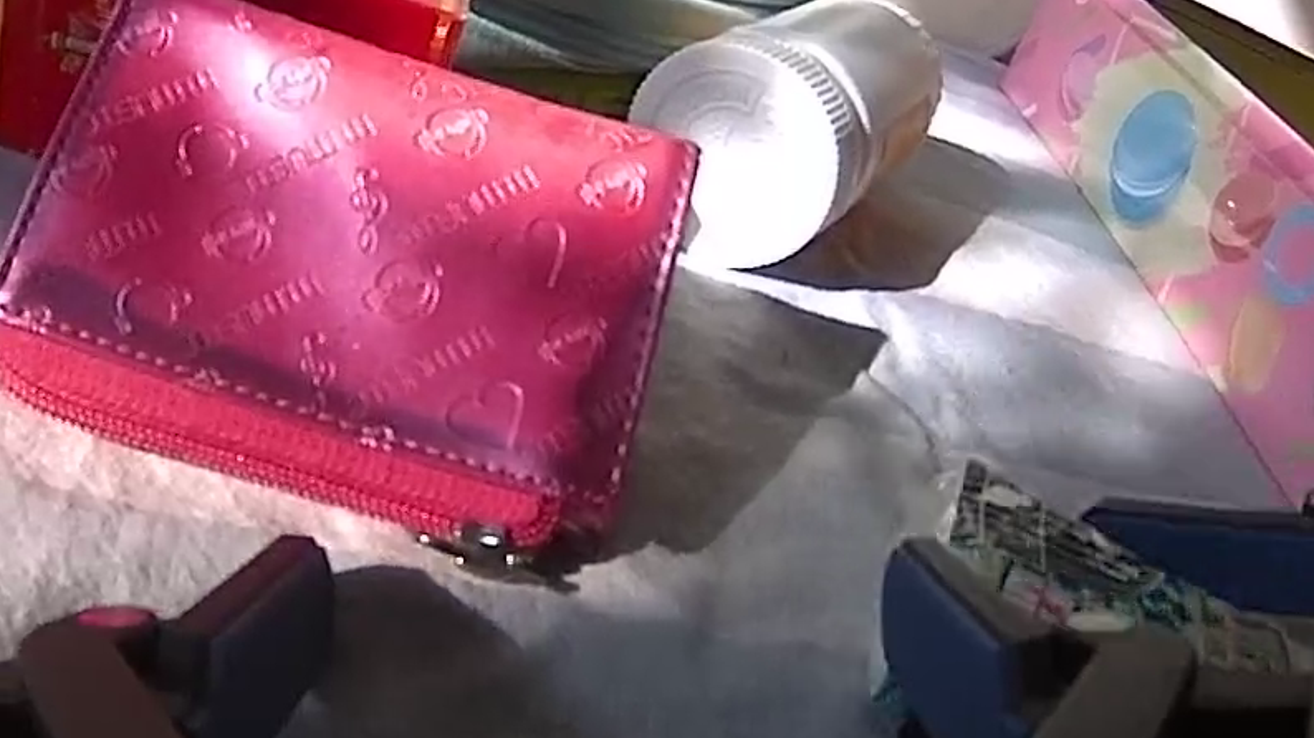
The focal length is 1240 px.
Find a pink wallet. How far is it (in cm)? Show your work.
Position in the image: (323, 265)
Endpoints: (36, 174), (649, 370)
Size in pixels = √((649 − 36)² + (370 − 174)²) = 644 px
Real size ≈ 9.7 cm
Depth = focal length × real size / size in pixels = 1240 × 9.7 / 644 = 18.7 cm
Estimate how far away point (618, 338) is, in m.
0.186
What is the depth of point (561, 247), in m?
0.188
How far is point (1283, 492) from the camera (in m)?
0.284
